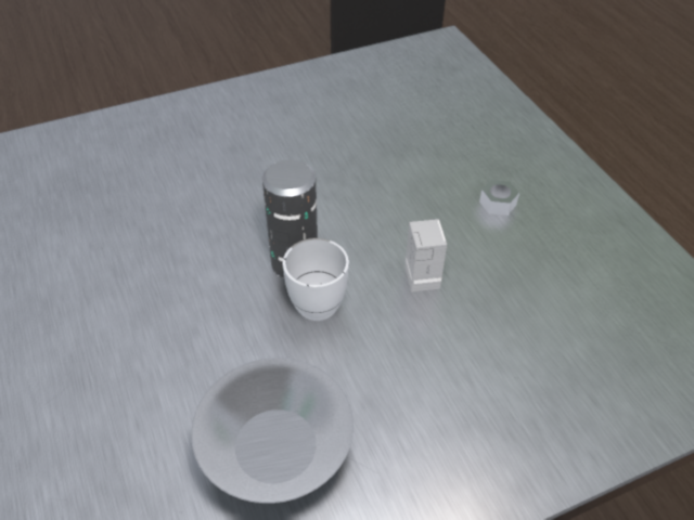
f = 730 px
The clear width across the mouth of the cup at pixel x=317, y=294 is 6.1 cm.
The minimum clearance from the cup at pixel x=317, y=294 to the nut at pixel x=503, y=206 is 21.5 cm.
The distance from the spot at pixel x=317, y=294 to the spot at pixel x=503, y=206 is 27.8 cm.
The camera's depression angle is 48°.
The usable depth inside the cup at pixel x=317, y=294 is 6.4 cm.
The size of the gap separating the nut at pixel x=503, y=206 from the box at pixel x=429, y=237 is 11.0 cm.
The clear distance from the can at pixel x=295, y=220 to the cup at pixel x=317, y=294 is 0.4 cm.
